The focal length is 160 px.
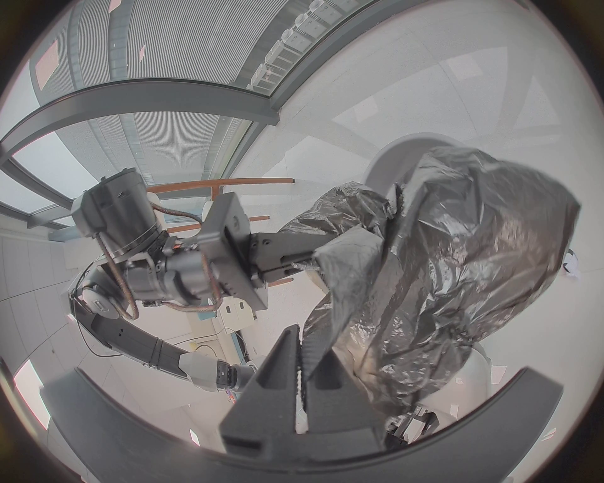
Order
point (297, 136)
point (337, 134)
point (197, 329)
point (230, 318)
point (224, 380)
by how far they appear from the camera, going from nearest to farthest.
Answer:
point (224, 380) < point (337, 134) < point (297, 136) < point (230, 318) < point (197, 329)

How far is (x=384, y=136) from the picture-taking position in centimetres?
42.1

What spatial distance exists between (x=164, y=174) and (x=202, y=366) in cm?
173.1

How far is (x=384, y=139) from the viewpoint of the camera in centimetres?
42.4

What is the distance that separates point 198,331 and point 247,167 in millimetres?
2625

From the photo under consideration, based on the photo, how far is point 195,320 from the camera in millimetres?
2194

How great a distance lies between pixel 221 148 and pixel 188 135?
0.309 meters

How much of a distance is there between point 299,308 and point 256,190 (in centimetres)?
85.2

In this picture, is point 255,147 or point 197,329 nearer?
point 255,147

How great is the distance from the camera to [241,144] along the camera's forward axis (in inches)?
43.32

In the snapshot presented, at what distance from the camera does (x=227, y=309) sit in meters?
1.391

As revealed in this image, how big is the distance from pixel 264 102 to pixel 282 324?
1.507 meters

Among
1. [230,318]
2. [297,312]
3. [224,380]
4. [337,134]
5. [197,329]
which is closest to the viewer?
[224,380]

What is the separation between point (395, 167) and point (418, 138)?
72 mm

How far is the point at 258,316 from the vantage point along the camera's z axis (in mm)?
1577

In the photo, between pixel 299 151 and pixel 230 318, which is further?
pixel 230 318

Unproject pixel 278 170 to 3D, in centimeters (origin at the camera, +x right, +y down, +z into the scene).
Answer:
(-13.2, -40.4, 87.6)

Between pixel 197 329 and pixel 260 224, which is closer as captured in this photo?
pixel 260 224

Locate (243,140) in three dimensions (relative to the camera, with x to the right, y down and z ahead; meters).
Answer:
(-0.437, -0.758, 1.063)

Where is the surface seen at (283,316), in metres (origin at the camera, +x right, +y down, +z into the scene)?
(-0.137, 0.560, 1.153)

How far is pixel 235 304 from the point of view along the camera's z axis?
4.714ft

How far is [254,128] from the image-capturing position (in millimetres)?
920

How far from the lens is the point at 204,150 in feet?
3.612
